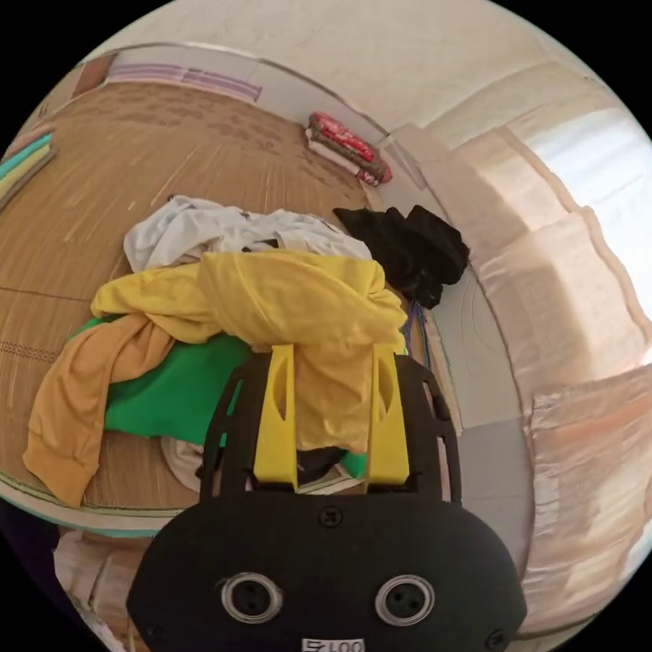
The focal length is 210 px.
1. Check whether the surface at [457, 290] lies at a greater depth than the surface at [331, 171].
no
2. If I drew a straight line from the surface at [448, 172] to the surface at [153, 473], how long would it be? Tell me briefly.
About 173.3 centimeters apart.
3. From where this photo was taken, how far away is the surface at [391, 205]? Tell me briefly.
Looks like 130.4 centimeters.
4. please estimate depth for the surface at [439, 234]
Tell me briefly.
Close to 76.4 centimeters.
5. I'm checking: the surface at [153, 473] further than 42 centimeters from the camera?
no
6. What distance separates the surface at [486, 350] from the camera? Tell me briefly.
75.9 centimeters.
